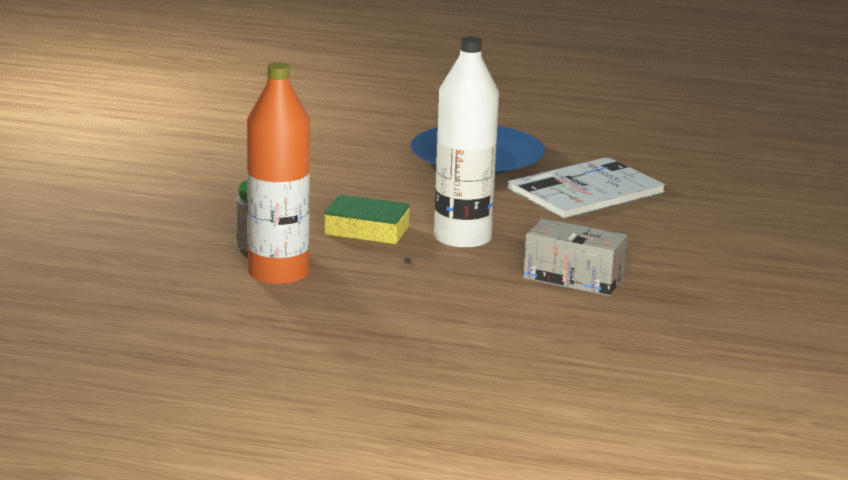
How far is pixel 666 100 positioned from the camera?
3.44 meters

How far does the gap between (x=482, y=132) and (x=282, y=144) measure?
0.32 metres

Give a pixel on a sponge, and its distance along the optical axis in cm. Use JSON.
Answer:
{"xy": [366, 219], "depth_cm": 278.8}

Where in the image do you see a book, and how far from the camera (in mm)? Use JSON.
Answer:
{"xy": [586, 187], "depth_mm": 2992}

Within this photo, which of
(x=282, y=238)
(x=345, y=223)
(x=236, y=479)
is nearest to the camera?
(x=236, y=479)

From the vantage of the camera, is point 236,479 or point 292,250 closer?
point 236,479

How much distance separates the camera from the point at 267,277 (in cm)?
265.2

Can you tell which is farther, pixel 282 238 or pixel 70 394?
pixel 282 238

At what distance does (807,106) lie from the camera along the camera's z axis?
3.43 m

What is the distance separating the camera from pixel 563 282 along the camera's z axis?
2.67 m

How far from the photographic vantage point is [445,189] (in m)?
2.77

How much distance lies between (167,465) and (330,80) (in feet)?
4.66

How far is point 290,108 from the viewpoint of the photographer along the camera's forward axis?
2.57 metres

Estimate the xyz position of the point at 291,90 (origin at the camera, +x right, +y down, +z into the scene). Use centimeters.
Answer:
(-18.3, -20.7, 257.7)

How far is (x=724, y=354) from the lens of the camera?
2492 millimetres

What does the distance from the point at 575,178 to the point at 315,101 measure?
581 mm

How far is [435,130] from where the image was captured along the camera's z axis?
125.45 inches

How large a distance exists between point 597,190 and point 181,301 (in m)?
0.75

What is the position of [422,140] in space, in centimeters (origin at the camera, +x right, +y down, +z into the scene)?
(-0.3, -16.8, 314.9)
